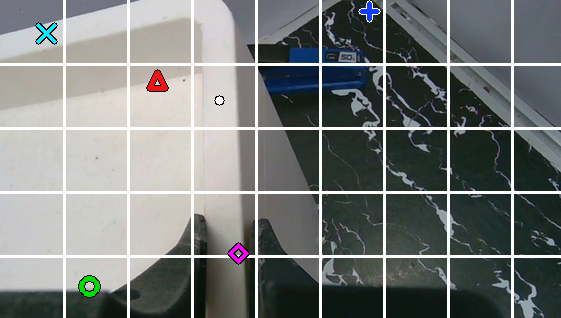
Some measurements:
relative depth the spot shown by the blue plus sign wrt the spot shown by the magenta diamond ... 388 millimetres.
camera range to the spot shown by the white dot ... 144 millimetres.
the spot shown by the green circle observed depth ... 165 millimetres.
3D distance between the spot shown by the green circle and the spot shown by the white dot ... 106 millimetres.
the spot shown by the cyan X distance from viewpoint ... 172 millimetres.
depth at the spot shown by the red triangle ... 194 millimetres.
